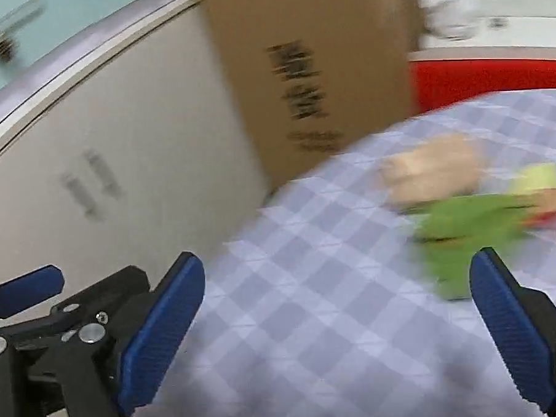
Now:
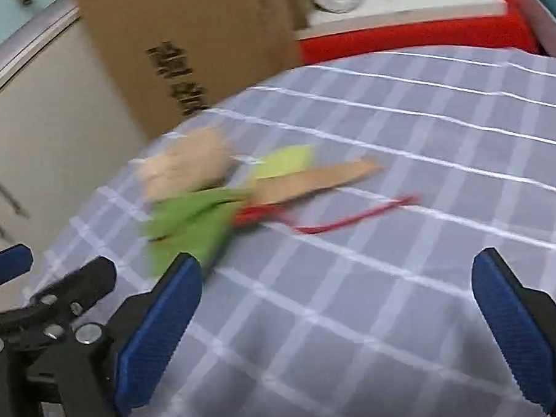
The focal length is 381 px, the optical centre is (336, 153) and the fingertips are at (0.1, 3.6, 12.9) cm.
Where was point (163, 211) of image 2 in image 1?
[438, 213]
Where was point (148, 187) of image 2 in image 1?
[401, 187]
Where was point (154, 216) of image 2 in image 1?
[423, 218]
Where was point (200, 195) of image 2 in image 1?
[477, 200]
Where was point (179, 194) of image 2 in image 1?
[446, 196]
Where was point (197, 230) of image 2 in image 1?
[485, 233]
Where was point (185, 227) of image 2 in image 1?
[471, 229]
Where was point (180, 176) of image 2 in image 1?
[449, 178]
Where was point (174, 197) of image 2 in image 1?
[442, 199]
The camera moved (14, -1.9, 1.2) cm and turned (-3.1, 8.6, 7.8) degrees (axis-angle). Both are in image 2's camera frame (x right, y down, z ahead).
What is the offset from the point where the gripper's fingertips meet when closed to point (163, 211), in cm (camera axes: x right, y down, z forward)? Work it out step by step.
Match in image 1: (438, 213)
Lens distortion: too large to triangulate
Estimated depth ≈ 21.7 cm
Right of the camera ≈ -10.7 cm
Down from the camera ≈ 3.6 cm
From the fingertips = (right, down, depth) - fingertips = (-10.7, 3.6, 21.7) - (0.1, 3.6, 12.9) = (-10.8, 0.0, 8.8) cm
Between the fingers? no
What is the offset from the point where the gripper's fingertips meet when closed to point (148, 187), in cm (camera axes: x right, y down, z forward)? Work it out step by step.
Match in image 1: (401, 187)
Lens distortion: too large to triangulate
Estimated depth ≈ 23.7 cm
Right of the camera ≈ -12.8 cm
Down from the camera ≈ 2.3 cm
From the fingertips = (right, down, depth) - fingertips = (-12.8, 2.3, 23.7) - (0.1, 3.6, 12.9) = (-12.9, -1.3, 10.8) cm
Between the fingers? no
